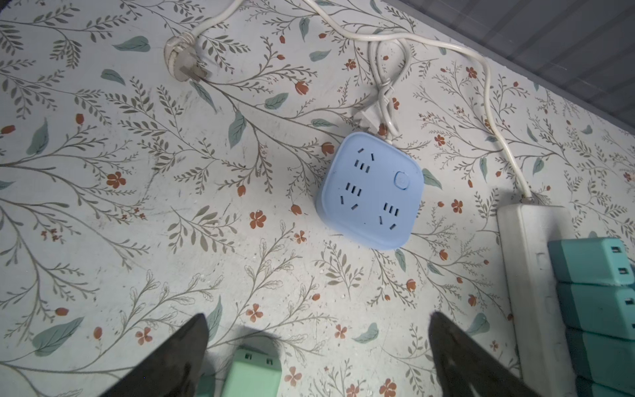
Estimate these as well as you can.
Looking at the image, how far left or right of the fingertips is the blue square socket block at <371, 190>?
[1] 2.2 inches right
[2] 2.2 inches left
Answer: [1] 2.2 inches right
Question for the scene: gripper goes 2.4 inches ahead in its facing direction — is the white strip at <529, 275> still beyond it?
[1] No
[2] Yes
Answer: [2] Yes
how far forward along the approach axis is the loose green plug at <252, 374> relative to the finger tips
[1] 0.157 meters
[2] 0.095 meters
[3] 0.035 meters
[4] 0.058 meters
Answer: [3] 0.035 meters
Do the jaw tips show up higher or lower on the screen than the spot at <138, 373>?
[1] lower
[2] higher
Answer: [2] higher
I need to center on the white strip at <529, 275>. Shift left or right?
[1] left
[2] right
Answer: [2] right
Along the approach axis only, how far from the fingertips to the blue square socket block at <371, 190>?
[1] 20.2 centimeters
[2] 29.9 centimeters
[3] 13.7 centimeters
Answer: [3] 13.7 centimeters
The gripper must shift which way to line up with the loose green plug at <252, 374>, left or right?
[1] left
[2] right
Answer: [1] left
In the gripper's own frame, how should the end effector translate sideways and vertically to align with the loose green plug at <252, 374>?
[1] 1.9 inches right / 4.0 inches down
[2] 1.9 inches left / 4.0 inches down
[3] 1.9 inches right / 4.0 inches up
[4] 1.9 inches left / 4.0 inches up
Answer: [2] 1.9 inches left / 4.0 inches down
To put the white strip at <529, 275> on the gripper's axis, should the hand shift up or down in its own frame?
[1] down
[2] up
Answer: [1] down
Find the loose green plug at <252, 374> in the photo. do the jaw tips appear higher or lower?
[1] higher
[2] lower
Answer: [1] higher
